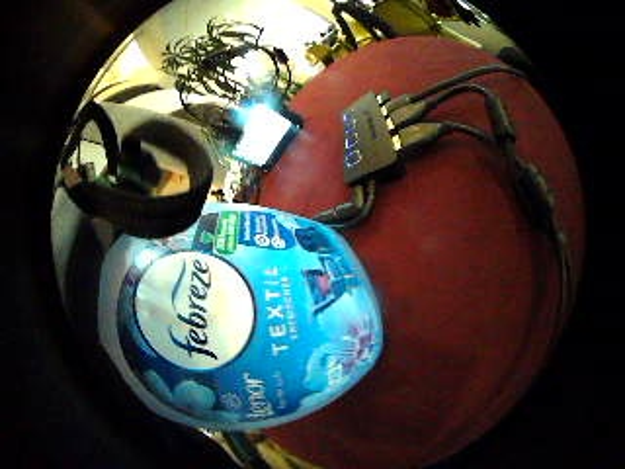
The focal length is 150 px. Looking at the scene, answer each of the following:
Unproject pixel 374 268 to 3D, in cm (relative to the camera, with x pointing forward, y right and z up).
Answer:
(8.4, 3.4, -2.6)

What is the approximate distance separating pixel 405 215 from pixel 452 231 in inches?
1.08

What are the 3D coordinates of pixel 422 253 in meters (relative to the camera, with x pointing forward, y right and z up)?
(0.064, 0.053, -0.014)

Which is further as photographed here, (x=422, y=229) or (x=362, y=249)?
(x=362, y=249)

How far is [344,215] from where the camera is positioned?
9.9 cm

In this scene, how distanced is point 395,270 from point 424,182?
0.171 ft

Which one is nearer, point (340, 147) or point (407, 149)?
point (407, 149)

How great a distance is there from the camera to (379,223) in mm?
88

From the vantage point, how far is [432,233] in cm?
6.2

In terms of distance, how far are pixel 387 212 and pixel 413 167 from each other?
0.03 m

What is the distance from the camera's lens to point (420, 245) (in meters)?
0.07

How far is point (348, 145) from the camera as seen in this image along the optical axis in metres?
0.10

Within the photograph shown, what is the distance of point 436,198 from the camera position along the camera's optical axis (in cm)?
6.3

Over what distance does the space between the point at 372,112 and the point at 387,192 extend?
0.07m

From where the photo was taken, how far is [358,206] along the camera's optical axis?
0.301 ft

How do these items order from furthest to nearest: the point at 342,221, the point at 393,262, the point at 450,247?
the point at 342,221 → the point at 393,262 → the point at 450,247

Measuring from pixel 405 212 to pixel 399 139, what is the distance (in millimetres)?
44

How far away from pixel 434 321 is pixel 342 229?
78mm

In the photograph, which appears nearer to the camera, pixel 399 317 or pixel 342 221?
pixel 399 317

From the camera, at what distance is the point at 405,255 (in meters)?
0.07

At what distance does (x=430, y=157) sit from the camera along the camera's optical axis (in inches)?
2.66

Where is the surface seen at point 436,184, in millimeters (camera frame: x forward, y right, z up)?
(64, 64, 22)

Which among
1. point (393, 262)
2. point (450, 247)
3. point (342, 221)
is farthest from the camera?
point (342, 221)
